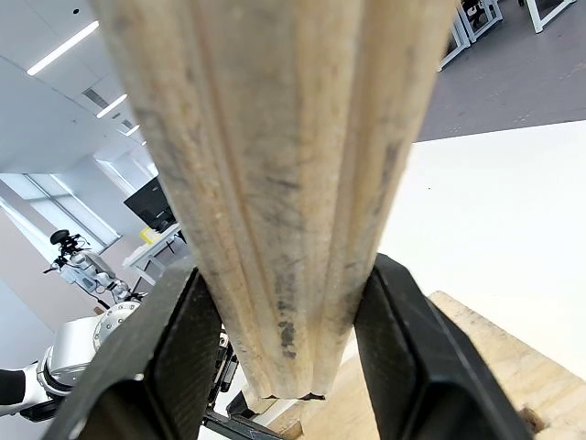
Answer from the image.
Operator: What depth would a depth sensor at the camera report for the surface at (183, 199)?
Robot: 55 mm.
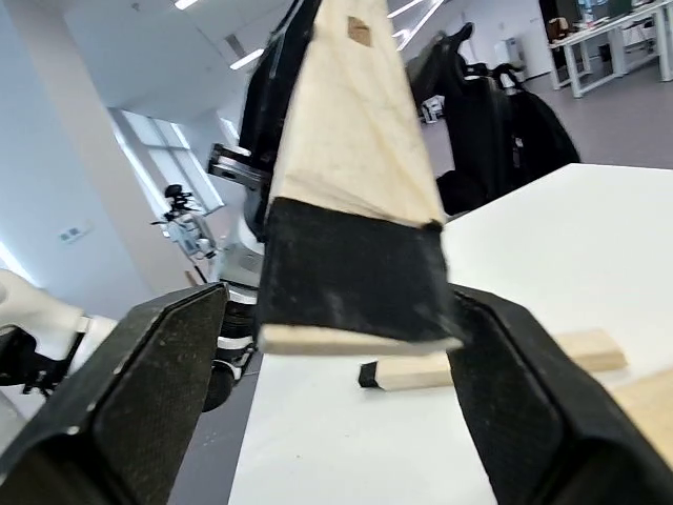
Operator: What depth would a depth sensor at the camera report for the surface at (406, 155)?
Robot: 96 mm.
